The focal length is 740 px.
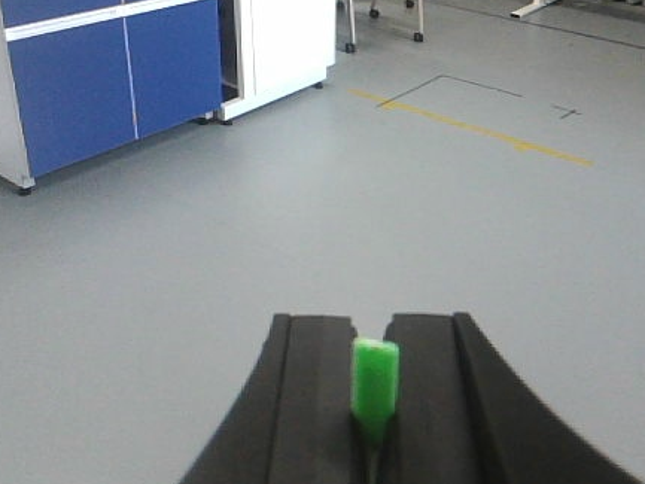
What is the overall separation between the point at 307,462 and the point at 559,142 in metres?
2.760

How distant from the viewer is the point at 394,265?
1.978 meters

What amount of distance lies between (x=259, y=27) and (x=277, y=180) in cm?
67.3

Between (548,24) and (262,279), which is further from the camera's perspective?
(548,24)

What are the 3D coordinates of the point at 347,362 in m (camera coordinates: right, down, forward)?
(0.004, 0.017, 0.108)

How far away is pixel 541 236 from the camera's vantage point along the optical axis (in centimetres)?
211.2

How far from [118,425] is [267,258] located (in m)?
0.627

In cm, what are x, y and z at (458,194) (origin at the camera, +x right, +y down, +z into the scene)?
(43.2, -15.1, 232.2)

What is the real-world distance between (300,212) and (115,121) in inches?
26.68

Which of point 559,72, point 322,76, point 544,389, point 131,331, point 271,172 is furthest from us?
point 559,72

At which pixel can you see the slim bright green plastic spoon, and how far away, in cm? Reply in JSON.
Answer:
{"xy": [374, 380], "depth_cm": 10.1}

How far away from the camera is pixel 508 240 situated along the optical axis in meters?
2.087

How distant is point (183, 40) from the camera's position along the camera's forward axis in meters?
2.440

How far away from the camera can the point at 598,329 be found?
5.757ft

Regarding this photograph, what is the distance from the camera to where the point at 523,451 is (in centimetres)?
8.2

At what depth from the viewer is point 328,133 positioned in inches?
106.70

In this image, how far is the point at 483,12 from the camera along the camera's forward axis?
422.0cm

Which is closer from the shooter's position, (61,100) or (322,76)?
(61,100)
